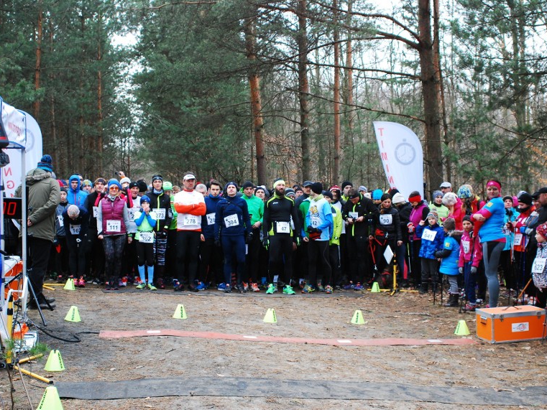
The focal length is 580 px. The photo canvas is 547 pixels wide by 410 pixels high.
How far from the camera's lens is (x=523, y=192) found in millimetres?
9863

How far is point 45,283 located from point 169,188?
3.22m

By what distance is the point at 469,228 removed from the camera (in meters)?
9.80

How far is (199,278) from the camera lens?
1246 centimetres

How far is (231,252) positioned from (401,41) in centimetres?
694

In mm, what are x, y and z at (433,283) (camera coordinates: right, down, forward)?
(3125, 1548, 11215)

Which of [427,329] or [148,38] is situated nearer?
[427,329]

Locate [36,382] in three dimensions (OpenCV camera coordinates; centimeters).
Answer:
(-231, 173, 566)

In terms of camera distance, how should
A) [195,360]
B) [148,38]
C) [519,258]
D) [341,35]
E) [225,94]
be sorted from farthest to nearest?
[148,38] → [225,94] → [341,35] → [519,258] → [195,360]

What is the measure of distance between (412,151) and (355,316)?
539 cm

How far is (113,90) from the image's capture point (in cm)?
3204

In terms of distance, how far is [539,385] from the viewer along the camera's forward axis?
606 cm

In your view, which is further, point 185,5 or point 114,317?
point 185,5

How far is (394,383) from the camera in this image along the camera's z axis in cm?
600

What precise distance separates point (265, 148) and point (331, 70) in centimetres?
664

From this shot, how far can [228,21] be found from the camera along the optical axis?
1537cm

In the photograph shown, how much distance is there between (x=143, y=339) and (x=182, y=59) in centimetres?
1679

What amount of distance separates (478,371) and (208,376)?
123 inches

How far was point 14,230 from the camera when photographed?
9301 mm

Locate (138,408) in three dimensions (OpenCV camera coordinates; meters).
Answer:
(-1.16, 1.75, 4.95)

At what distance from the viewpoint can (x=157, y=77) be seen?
23252mm

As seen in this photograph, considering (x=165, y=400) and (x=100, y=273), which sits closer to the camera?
(x=165, y=400)

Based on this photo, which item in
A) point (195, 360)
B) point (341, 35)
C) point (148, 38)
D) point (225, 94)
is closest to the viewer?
point (195, 360)
